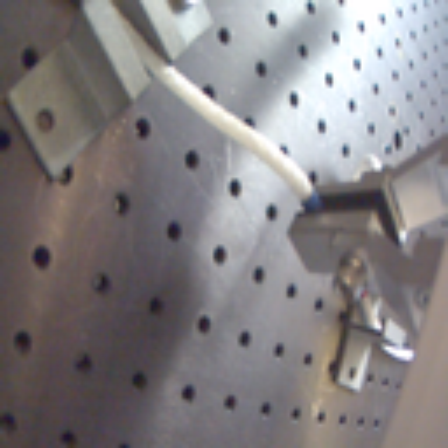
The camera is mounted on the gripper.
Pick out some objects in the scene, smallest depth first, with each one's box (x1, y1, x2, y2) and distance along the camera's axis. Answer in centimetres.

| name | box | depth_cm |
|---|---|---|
| metal bracket | [7, 0, 210, 178] | 12.2 |
| white cable | [119, 14, 315, 200] | 12.7 |

